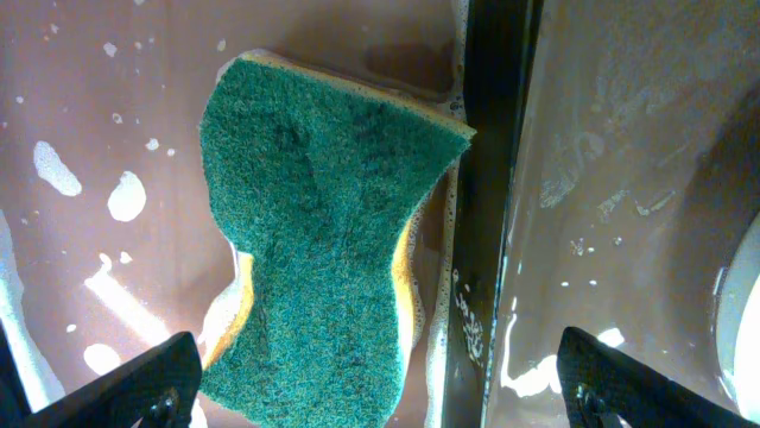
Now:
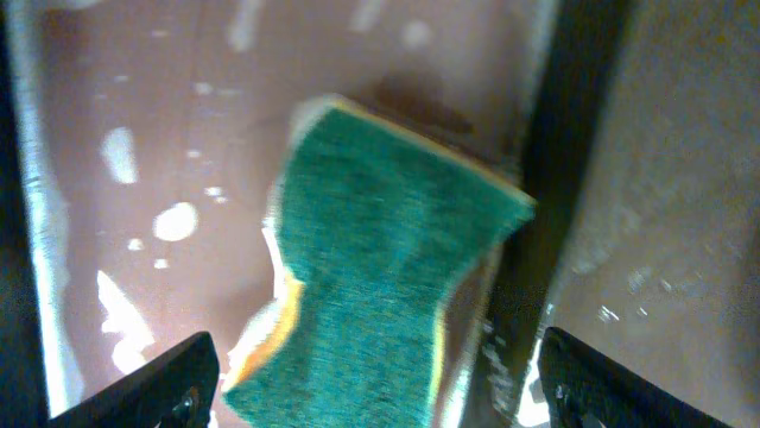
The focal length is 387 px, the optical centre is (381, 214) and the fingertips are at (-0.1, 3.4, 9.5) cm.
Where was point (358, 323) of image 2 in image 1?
[312, 288]
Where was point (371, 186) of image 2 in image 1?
[296, 139]
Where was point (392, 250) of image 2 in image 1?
[332, 205]
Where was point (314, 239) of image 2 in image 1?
[247, 205]
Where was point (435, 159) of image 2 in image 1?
[359, 101]
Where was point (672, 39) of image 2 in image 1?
out of view
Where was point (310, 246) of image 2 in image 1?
[245, 213]
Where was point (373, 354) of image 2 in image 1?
[335, 319]
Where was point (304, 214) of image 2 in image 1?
[231, 180]
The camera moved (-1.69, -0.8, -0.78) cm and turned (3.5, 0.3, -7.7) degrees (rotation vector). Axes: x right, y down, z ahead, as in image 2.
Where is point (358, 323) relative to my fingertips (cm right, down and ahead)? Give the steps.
Match in image 1: (312, 288)
Lens distortion: small
Corrected for the turn = (312, 288) rotated by (-3.5, -0.3, 7.7) degrees = (298, 303)
Parallax in x = 298 - 358 = -60 px
Pixels from centre = 298 - 381 = -83 px
Depth = (focal length * move right - pixels from centre * move ahead) / parallax = (387 * (-1.69) - (-83) * (-0.78)) / (-60) = (-654.03 - 64.74) / (-60) = -718.77 / (-60) = 12.0 cm
Right of the camera = (x - centre x) * depth / focal length = (358 - 381) * 12.0 / 387 = -0.7 cm
Down from the camera = (y - centre y) * depth / focal length = (323 - 214) * 12.0 / 387 = 3.4 cm
From the fingertips = (right, down, depth) - fingertips = (-0.7, 3.4, 12.0) - (-0.1, 3.4, 9.5) = (-0.6, 0.0, 2.5) cm
Between the fingers? no
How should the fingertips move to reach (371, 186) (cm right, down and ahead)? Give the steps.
Match in image 1: (296, 139)
Lens distortion: small
Corrected for the turn = (296, 139) rotated by (-3.5, -0.3, 7.7) degrees = (304, 152)
Parallax in x = 304 - 371 = -67 px
Pixels from centre = 304 - 381 = -77 px
Depth = (focal length * move right - pixels from centre * move ahead) / parallax = (387 * (-1.69) - (-77) * (-0.78)) / (-67) = (-654.03 - 60.06) / (-67) = -714.09 / (-67) = 10.7 cm
Right of the camera = (x - centre x) * depth / focal length = (371 - 381) * 10.7 / 387 = -0.3 cm
Down from the camera = (y - centre y) * depth / focal length = (186 - 214) * 10.7 / 387 = -0.8 cm
From the fingertips = (right, down, depth) - fingertips = (-0.3, -0.8, 10.7) - (-0.1, 3.4, 9.5) = (-0.2, -4.2, 1.2) cm
Between the fingers? no
